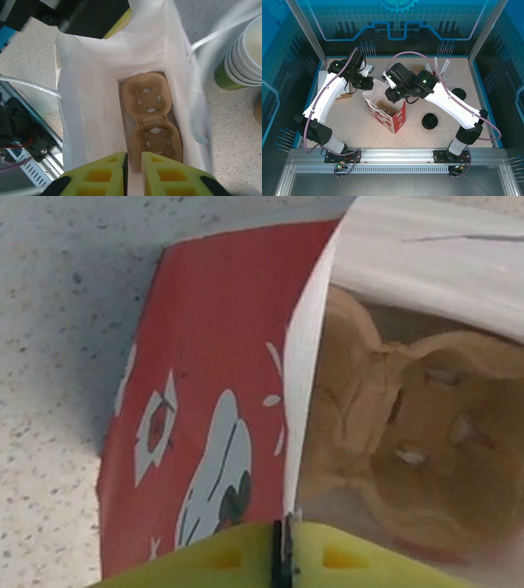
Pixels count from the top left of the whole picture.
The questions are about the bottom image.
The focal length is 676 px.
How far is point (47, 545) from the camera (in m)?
0.320
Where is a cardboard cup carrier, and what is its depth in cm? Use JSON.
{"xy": [429, 435], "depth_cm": 35.5}
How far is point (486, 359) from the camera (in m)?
0.316
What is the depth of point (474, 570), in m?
0.342
